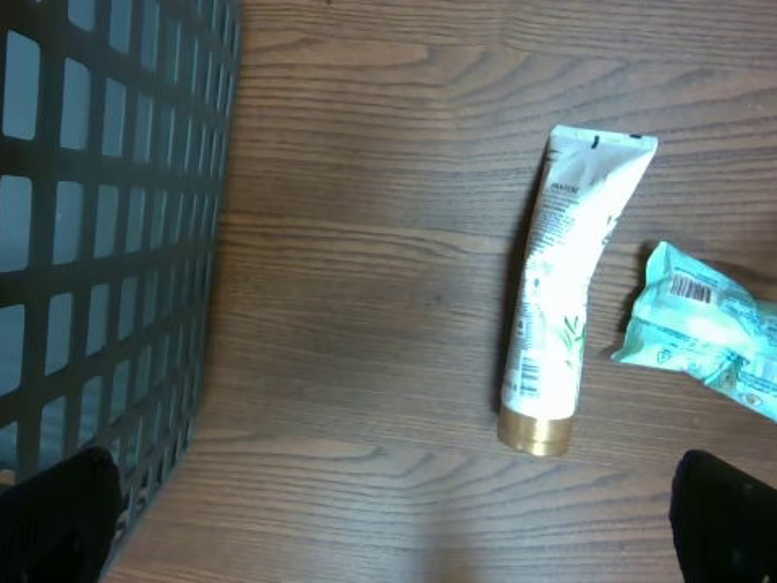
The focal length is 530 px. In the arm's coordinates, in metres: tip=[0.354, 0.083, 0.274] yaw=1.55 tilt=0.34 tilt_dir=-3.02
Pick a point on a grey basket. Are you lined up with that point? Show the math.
Grey basket: pixel (46, 208)
Spot straight below the gripper: (406, 295)
Error right in the picture ≈ -0.103 m
Error up in the picture ≈ 0.051 m
Picture right, in the arm's axes = (cos(yaw), sin(yaw)) = (cos(1.55), sin(1.55)) = (0.021, 1.000)
Picture up, in the arm's axes = (-sin(yaw), cos(yaw)) = (-1.000, 0.021)
Move = error right × picture right + error up × picture up = -0.103 × (0.021, 1.000) + 0.051 × (-1.000, 0.021) = (-0.053, -0.102) m
New position = tip + move = (0.354, 0.083) + (-0.053, -0.102) = (0.301, -0.019) m
Distance to move = √((-0.053)² + (-0.102)²) = 0.115 m
Lined up (within 0.02 m)? 0.115 ≥ 0.02, so no
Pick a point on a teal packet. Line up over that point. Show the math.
Teal packet: pixel (721, 337)
Spot straight below the gripper: (406, 295)
Error right in the picture ≈ 0.194 m
Error up in the picture ≈ -0.018 m
Picture right, in the arm's axes = (cos(yaw), sin(yaw)) = (cos(1.55), sin(1.55)) = (0.021, 1.000)
Picture up, in the arm's axes = (-sin(yaw), cos(yaw)) = (-1.000, 0.021)
Move = error right × picture right + error up × picture up = 0.194 × (0.021, 1.000) + (-0.018) × (-1.000, 0.021) = (0.022, 0.194) m
New position = tip + move = (0.354, 0.083) + (0.022, 0.194) = (0.376, 0.277) m
Distance to move = √(0.022² + 0.194²) = 0.195 m
Lined up already (within 0.02 m)? 0.195 ≥ 0.02, so no
